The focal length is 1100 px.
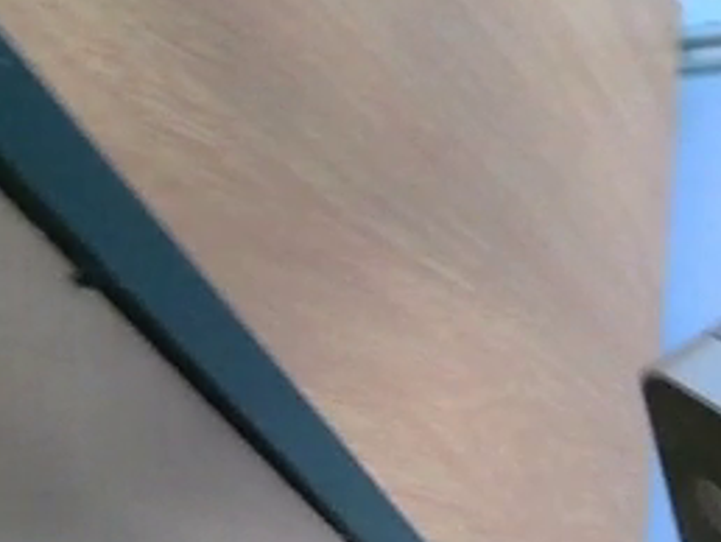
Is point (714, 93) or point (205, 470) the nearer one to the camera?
point (205, 470)

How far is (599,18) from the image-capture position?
0.61 m

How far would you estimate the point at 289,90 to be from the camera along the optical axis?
313 mm

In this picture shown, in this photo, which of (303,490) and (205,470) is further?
(303,490)

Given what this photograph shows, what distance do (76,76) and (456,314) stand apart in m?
0.22

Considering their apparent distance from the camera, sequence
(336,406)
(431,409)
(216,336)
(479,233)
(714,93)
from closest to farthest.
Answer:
(216,336) < (336,406) < (431,409) < (479,233) < (714,93)

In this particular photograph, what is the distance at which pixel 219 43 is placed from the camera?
28.2 centimetres

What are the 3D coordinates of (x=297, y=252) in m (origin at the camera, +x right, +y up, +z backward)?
(-0.018, 0.005, -0.313)

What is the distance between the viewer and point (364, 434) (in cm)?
34.9

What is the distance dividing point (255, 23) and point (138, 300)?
11.4 centimetres

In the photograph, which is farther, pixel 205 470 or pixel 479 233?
pixel 479 233

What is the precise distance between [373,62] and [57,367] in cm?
19.4

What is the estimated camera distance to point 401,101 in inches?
14.94

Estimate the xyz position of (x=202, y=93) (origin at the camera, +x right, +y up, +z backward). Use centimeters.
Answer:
(-3.9, 4.3, -27.4)

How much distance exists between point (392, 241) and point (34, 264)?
19.2 cm

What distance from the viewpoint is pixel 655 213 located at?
74.3 cm

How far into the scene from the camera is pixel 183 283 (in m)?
0.22

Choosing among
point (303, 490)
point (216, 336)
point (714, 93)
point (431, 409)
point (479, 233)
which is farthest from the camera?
point (714, 93)

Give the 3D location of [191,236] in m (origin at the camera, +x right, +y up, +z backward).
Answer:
(-0.041, 0.008, -0.268)

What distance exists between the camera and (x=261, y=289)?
0.968 ft

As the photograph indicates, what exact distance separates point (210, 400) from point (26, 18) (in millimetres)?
85

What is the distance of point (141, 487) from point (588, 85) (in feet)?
1.44

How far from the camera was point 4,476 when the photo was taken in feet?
0.60
